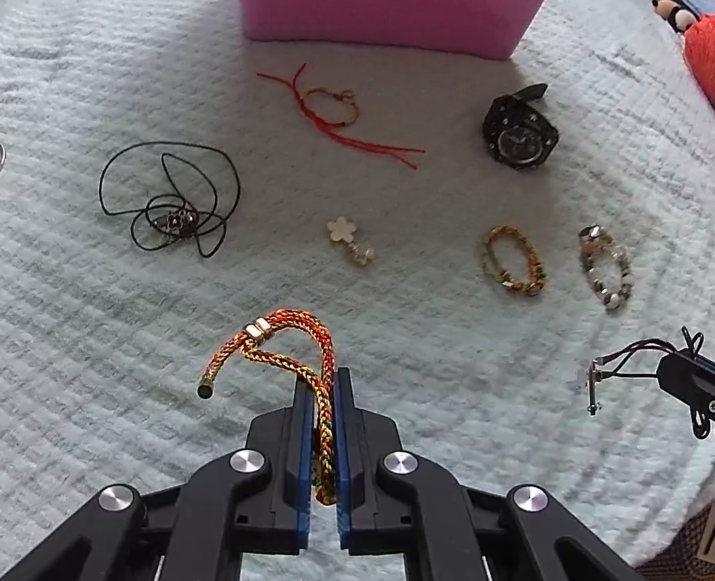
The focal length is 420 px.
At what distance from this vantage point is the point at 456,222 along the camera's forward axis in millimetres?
303

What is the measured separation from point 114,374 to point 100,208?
128 millimetres

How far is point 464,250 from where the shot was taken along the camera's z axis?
295 millimetres

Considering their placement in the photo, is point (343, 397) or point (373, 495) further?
point (343, 397)

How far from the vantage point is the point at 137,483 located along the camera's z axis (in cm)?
19.9

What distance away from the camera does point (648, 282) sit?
31.7cm

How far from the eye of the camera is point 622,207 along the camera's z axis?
13.65 inches

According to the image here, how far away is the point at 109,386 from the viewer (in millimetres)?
219

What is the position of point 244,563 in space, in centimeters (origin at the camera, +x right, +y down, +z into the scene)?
(-5.9, 15.4, 19.3)

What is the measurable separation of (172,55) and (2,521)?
16.74 inches

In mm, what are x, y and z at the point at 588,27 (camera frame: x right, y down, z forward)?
(393, -424, 516)

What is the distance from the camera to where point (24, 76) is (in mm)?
307

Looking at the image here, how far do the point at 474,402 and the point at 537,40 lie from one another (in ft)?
1.549

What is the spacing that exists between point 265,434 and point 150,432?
0.163 metres

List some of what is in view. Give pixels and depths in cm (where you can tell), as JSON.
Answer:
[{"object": "orange braided bracelet", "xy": [295, 347]}, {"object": "pale blue bed cover", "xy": [48, 364], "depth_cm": 21.5}]

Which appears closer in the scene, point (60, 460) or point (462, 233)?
point (60, 460)

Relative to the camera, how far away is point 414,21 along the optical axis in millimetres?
352

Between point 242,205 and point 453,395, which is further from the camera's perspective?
point 242,205
